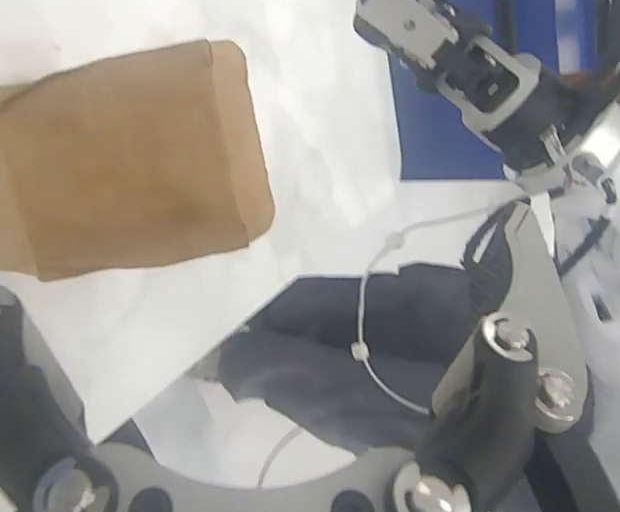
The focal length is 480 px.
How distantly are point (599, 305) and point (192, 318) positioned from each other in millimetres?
285

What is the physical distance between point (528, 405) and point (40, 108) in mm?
160

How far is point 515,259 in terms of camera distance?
108 mm

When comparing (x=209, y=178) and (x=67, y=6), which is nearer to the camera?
(x=209, y=178)

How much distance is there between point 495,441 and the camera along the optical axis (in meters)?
0.078

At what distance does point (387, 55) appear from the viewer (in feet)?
1.943

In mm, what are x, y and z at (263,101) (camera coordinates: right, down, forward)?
(-39, -132, 398)

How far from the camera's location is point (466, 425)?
0.079m

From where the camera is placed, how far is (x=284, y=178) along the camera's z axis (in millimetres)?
434

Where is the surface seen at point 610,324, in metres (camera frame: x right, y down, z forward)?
(0.206, 0.046, 0.358)

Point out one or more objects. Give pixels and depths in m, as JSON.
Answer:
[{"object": "carton", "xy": [112, 164], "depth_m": 0.159}]

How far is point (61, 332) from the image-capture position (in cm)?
26.7

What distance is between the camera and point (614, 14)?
256 millimetres

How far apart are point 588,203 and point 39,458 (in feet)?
0.970

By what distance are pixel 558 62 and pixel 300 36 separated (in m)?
0.332

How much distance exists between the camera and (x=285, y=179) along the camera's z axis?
1.424 feet

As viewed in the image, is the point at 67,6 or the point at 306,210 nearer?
the point at 67,6

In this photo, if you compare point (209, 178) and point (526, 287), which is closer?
point (526, 287)
